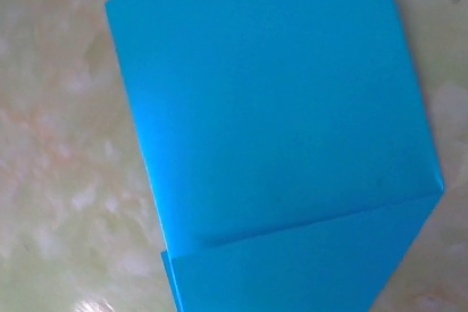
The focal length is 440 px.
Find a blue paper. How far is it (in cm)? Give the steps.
Pixel: (282, 127)
Opposite edges: (165, 235), (438, 166)
Size in pixels = sqrt((438 - 165)^2 + (235 - 166)^2) = 282 px
Real size ≈ 9.6 cm
Distance = focal length * real size / size in pixels = 440 * 9.6 / 282 = 15.0 cm
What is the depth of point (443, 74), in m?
0.15
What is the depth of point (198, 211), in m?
0.16
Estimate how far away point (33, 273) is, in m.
0.20
